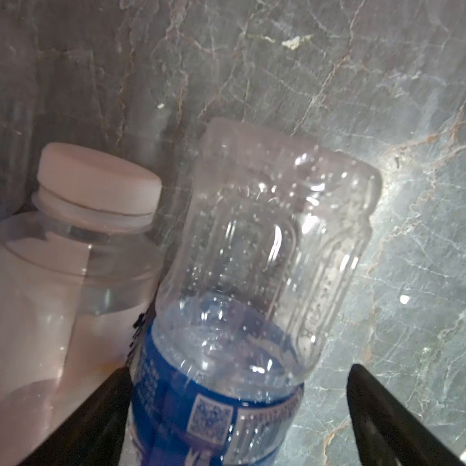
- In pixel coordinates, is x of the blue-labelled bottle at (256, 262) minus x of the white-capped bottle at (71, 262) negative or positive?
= positive
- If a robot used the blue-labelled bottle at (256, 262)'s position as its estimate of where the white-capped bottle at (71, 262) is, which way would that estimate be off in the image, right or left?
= right
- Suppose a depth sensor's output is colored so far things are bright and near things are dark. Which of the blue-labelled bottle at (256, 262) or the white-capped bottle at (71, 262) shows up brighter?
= the blue-labelled bottle
